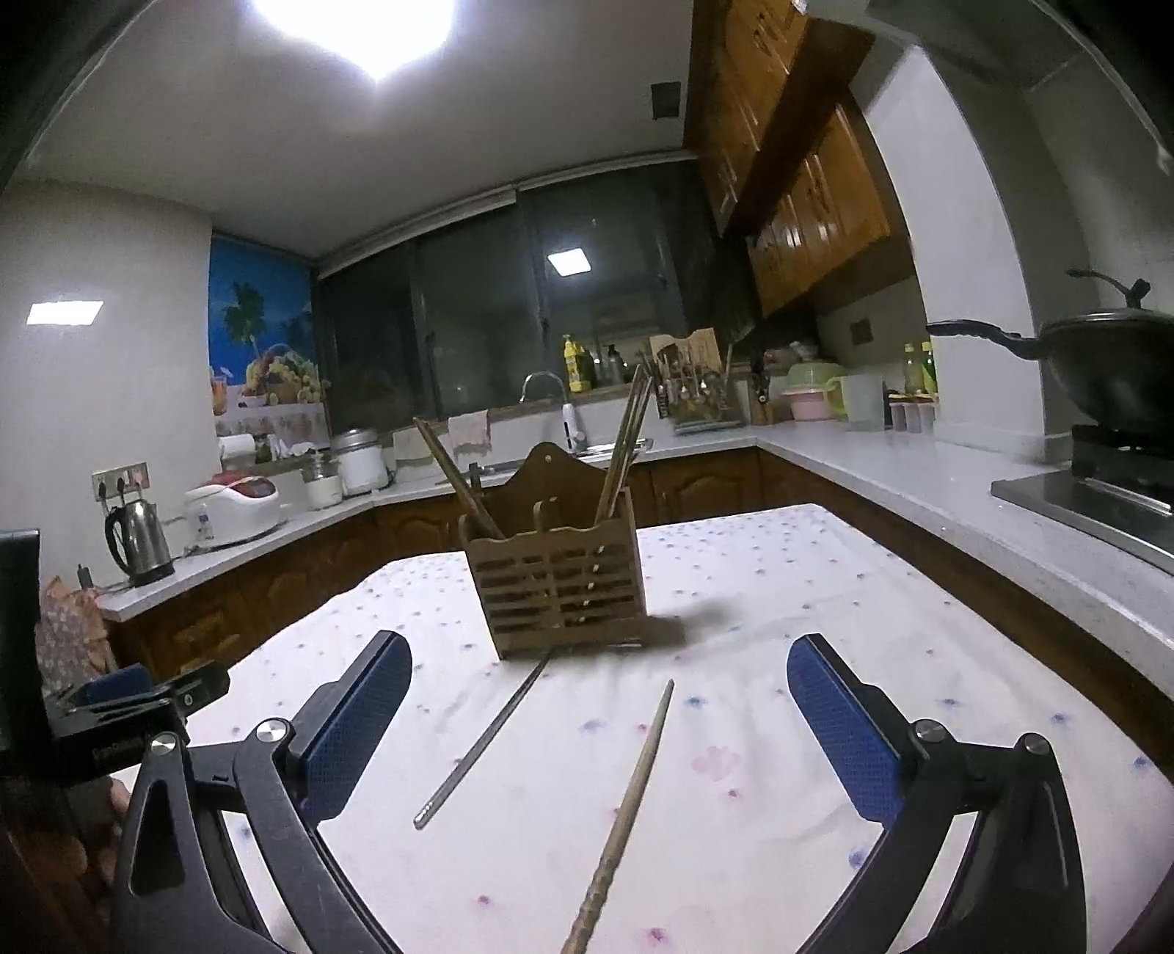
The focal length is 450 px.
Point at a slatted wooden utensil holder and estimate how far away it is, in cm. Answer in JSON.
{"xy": [564, 581], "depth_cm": 37.7}
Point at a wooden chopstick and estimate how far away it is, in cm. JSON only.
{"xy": [646, 756], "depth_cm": 24.2}
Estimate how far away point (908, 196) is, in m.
0.605
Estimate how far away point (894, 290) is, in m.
1.118
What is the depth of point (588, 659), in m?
0.374
